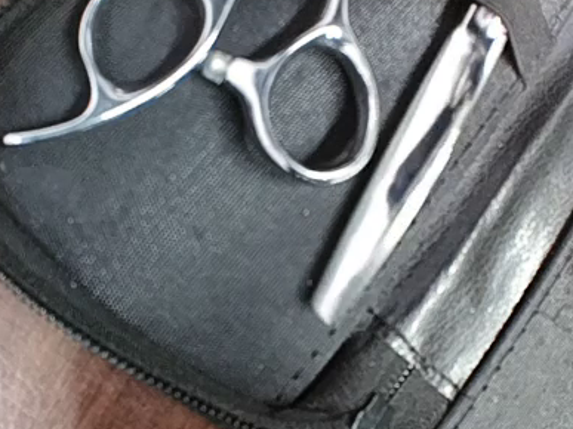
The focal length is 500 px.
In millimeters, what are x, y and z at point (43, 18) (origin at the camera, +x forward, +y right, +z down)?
(75, -42, -34)

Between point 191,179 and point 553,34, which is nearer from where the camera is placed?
point 191,179

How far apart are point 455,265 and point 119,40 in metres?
0.078

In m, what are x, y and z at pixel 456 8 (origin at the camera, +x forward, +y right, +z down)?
(0.099, 0.037, -0.046)

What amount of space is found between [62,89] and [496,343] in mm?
101

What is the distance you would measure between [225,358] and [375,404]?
0.031 meters

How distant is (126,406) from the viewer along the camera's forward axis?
0.089 meters

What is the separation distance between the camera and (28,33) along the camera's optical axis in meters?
0.075

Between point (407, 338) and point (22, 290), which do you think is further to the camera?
point (407, 338)

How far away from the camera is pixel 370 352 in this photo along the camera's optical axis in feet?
0.309

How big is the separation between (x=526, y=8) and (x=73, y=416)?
135 millimetres

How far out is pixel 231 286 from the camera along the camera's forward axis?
88 millimetres

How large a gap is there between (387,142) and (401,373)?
0.046 metres

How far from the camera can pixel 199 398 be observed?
0.261 ft

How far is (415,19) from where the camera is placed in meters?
0.096

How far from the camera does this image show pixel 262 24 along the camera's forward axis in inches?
3.39

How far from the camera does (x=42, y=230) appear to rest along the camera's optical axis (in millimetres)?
78

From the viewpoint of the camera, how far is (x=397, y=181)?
9.5 centimetres

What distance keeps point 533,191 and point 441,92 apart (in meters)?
0.033

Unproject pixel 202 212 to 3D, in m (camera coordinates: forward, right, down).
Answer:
(0.086, -0.015, 0.000)
